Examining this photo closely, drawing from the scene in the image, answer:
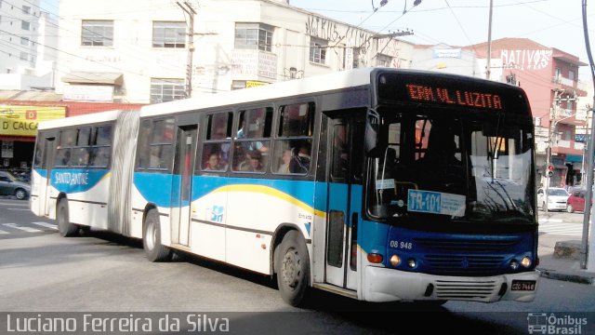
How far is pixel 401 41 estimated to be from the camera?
2024 inches

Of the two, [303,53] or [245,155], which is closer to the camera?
[245,155]

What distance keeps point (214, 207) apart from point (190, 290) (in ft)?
5.65

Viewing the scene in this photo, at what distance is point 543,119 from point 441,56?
16.7 metres

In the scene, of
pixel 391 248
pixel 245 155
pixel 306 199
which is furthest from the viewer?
pixel 245 155

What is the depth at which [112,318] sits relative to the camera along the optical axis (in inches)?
333

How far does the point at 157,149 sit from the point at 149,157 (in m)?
0.48

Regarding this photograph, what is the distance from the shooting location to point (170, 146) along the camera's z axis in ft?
45.2

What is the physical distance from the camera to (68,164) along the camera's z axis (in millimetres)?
18562

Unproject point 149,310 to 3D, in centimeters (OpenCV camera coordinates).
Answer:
(-189, 182, 898)

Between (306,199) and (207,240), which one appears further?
(207,240)

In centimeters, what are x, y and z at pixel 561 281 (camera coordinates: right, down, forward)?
(540, 233, 1445)

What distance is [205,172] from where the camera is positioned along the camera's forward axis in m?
12.3

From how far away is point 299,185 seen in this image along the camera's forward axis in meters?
9.53

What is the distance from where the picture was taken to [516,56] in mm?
72062

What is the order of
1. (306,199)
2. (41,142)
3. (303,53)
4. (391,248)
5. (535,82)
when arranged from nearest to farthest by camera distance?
(391,248) < (306,199) < (41,142) < (303,53) < (535,82)

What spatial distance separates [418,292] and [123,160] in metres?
9.99

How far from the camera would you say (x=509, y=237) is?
8266 mm

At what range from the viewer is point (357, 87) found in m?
8.55

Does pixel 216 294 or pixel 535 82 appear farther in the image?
pixel 535 82

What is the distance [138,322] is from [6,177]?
32162mm

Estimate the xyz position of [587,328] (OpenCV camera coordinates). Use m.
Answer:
(3.77, 2.09, 9.18)

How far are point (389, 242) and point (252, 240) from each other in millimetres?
3275
